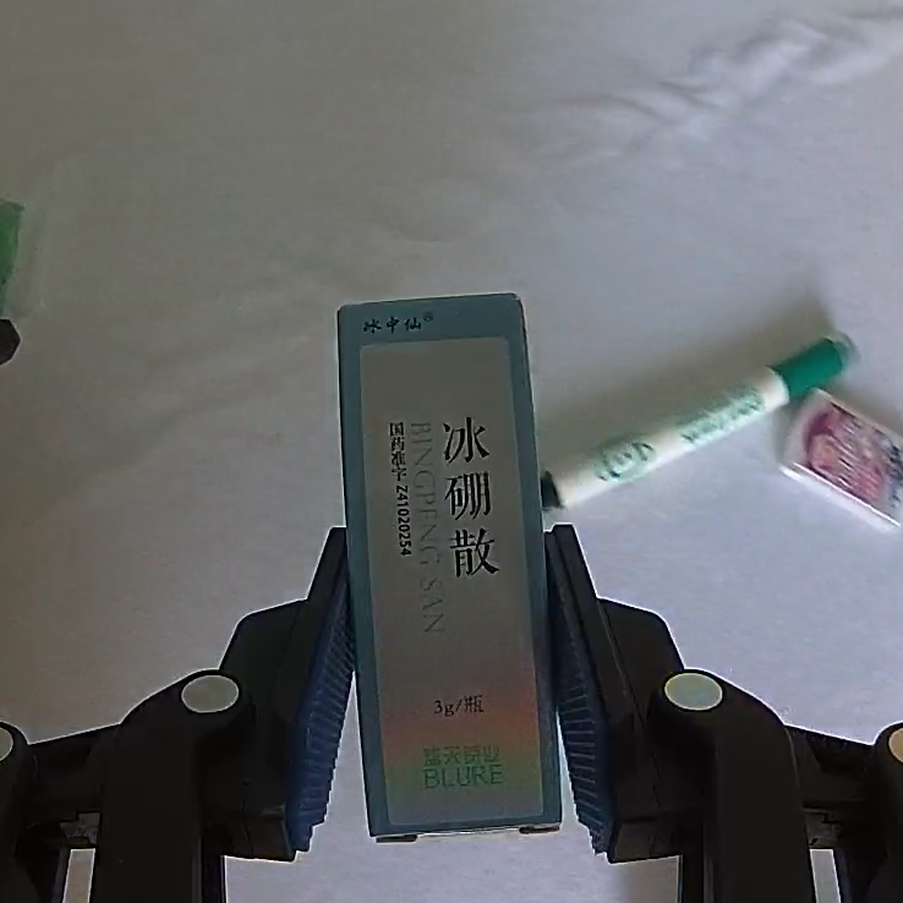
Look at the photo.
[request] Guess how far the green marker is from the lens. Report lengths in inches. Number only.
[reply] 8.8
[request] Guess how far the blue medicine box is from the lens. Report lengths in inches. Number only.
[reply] 4.3
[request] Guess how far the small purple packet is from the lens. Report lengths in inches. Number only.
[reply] 8.5
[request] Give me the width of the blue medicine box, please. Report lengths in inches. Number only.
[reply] 1.1
